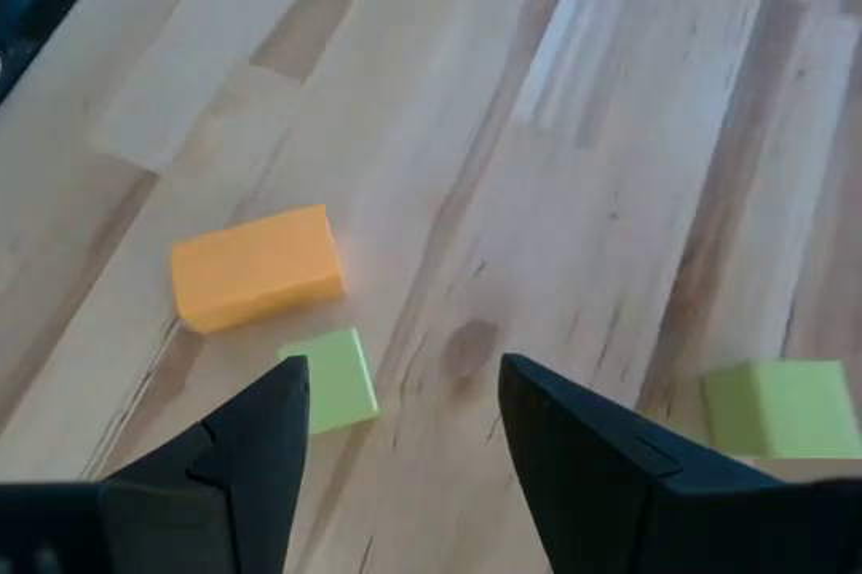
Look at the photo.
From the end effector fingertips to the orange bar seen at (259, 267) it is 0.097 meters.
